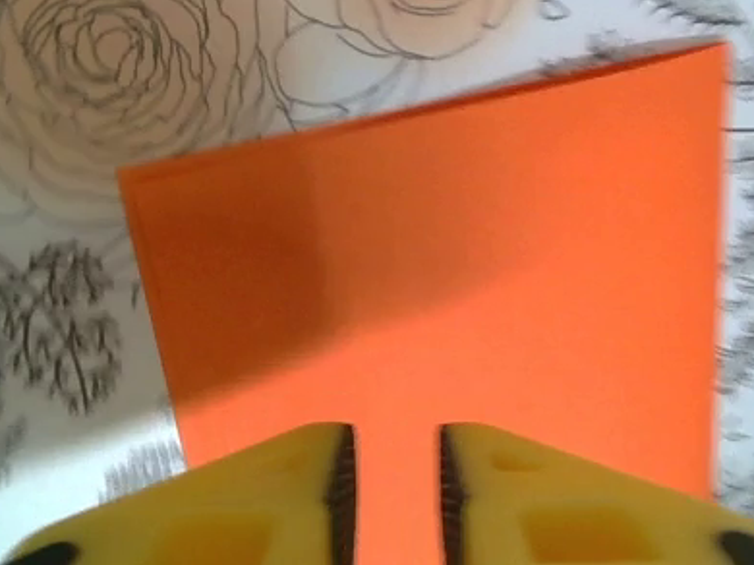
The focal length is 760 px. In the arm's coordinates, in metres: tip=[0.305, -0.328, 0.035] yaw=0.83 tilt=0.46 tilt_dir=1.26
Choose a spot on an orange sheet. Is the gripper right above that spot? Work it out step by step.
Orange sheet: at (499, 256)
Where the gripper would land: (343, 382)
Error right in the image ≈ 0.025 m
Error up in the image ≈ 0.016 m
Image right, in the arm's axes = (cos(yaw), sin(yaw)) = (cos(0.83), sin(0.83)) = (0.675, 0.738)
Image up, in the arm's axes = (-sin(yaw), cos(yaw)) = (-0.738, 0.675)
Move = error right * image right + error up * image up = 0.025 * (0.675, 0.738) + 0.016 * (-0.738, 0.675) = (0.005, 0.029) m
Target = tip + move = (0.305, -0.328) + (0.005, 0.029) = (0.310, -0.299) m
Distance to move = sqrt(0.005^2 + 0.029^2) = 0.029 m
Lined up (within 0.02 m)? 0.029 >= 0.02, so no
